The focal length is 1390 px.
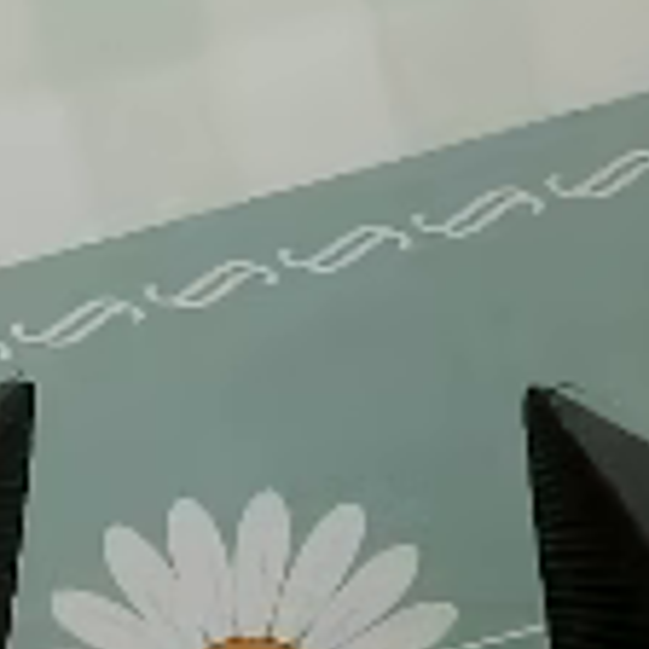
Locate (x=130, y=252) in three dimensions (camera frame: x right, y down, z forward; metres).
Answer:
(-0.048, -0.018, 0.344)

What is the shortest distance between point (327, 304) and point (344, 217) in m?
0.02

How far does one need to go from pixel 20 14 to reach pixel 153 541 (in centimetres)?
13.9

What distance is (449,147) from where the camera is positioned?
34.1 cm

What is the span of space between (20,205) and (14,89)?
0.03 meters

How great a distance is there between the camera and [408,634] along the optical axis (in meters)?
0.38

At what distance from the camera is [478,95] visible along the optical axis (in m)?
0.34

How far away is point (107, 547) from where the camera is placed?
0.36 m

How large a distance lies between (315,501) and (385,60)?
0.378 ft

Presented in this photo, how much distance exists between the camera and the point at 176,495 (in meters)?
0.36

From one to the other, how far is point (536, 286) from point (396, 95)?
60mm

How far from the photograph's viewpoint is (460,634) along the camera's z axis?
378mm

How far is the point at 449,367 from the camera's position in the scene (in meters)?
0.36

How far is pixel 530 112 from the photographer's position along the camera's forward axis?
340 millimetres

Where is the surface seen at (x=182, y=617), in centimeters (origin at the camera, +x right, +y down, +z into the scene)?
(-3.7, 7.7, 37.2)

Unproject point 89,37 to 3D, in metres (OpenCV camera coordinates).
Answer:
(-0.056, -0.069, 0.328)

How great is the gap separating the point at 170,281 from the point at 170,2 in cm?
6.9

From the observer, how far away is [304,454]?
361 millimetres
